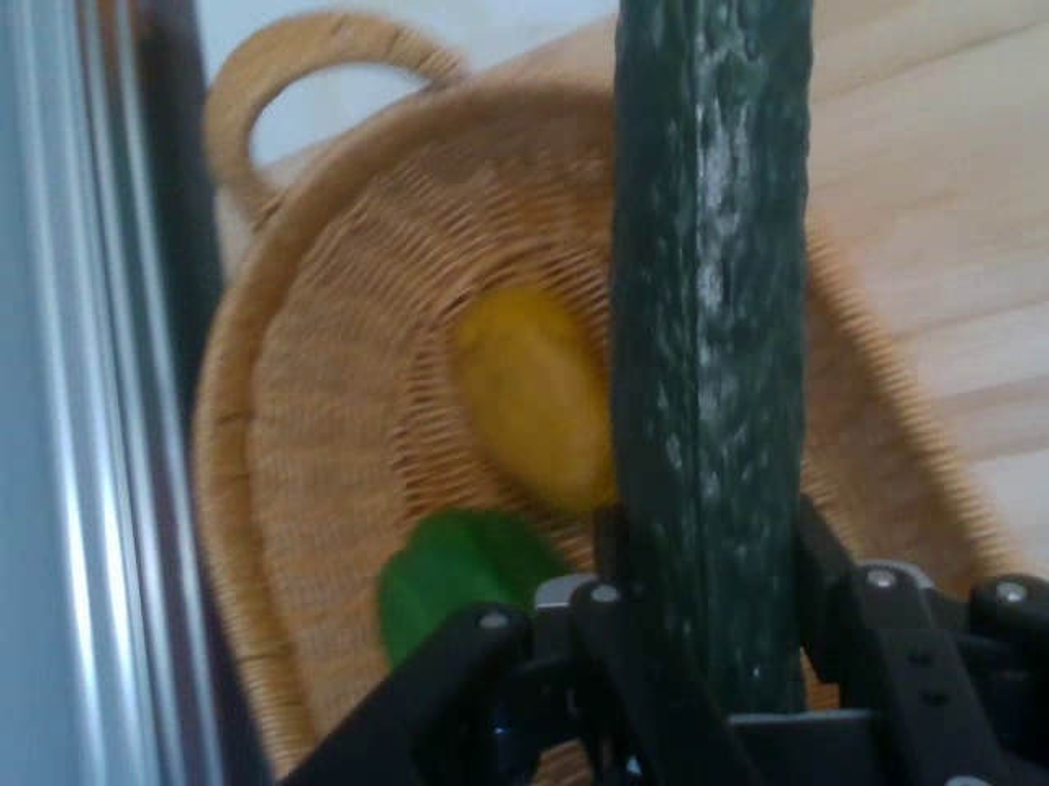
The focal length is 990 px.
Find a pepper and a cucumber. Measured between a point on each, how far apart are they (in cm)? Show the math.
Pepper: pixel (459, 573), depth ≈ 35.1 cm
Cucumber: pixel (713, 326), depth ≈ 15.7 cm
Offset across the image ≈ 9.2 cm
Depth offset = 35.1 - 15.7 = 19.4 cm
Straight-line distance = √(offset across the image² + depth offset²) = √(9.2² + 19.4²) = 21.5 cm
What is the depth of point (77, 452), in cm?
48.5
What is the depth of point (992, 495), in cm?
33.2
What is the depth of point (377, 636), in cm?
40.8
